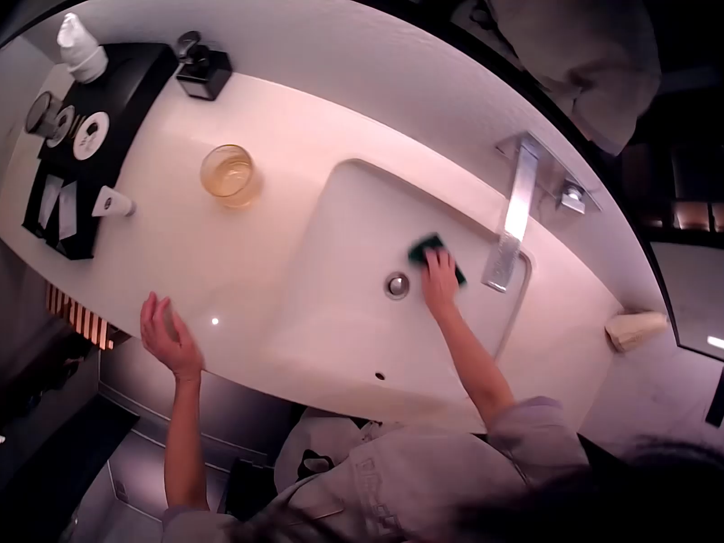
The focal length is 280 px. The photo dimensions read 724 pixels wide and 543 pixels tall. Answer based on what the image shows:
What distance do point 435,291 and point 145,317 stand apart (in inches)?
21.09

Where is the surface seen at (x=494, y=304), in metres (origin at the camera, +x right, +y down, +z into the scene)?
(0.297, 0.071, 0.570)

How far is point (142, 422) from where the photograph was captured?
108.6 cm

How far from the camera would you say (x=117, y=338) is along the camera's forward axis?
2.115ft

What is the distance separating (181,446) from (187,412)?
2.22 inches

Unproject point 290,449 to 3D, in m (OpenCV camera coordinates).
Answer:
(-0.131, 0.331, 0.429)

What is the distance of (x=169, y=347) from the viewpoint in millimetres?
337

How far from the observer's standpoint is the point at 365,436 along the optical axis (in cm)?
42.0

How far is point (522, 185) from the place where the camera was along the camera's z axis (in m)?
0.31

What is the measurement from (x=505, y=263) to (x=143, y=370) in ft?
5.40

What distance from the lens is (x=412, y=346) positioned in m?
0.60

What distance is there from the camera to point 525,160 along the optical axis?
30.7 centimetres

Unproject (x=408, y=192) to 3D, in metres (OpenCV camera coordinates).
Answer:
(0.096, -0.162, 0.553)

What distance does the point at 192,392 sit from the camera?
0.34 metres

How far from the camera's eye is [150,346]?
33.6 centimetres
